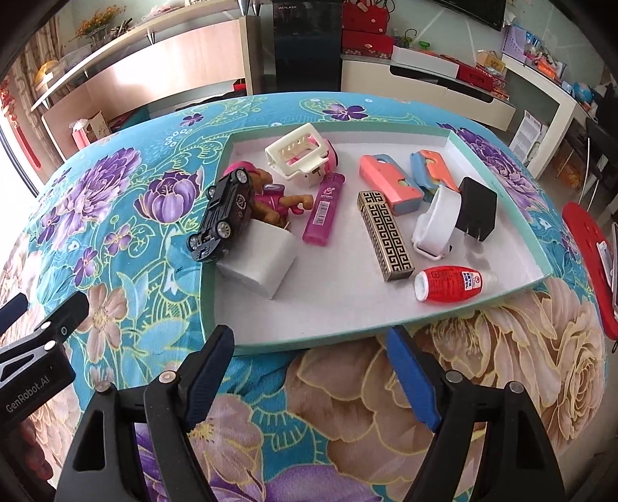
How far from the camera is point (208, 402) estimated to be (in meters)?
0.072

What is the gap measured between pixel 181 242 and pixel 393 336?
0.185 meters

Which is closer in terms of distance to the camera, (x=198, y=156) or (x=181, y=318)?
(x=181, y=318)

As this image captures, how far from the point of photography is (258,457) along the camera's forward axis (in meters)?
0.101

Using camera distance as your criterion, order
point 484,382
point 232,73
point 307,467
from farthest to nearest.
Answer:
1. point 232,73
2. point 484,382
3. point 307,467

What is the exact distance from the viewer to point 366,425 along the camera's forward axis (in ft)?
0.370

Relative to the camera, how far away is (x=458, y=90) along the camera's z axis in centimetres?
102.3

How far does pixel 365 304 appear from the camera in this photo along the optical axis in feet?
0.524

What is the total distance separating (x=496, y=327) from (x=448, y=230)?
0.091 meters

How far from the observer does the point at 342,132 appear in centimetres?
26.0

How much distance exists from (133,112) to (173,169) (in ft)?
5.237

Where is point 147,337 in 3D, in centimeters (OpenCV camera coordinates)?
(-12.2, 6.3, 14.2)

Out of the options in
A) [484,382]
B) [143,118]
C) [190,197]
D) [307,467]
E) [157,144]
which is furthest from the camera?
[143,118]

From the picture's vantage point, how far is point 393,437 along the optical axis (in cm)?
10.6

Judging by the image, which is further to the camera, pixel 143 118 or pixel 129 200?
pixel 143 118

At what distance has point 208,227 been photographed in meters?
0.141

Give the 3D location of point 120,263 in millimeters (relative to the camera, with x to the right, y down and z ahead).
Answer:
(-182, 9, 180)

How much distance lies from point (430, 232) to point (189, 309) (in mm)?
182

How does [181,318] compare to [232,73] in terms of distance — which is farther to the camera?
[232,73]

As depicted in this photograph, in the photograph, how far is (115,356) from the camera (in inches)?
5.12

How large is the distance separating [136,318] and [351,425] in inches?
6.91

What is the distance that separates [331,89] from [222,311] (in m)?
1.293

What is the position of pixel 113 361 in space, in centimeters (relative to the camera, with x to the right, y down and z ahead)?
(-15.5, 8.4, 12.7)
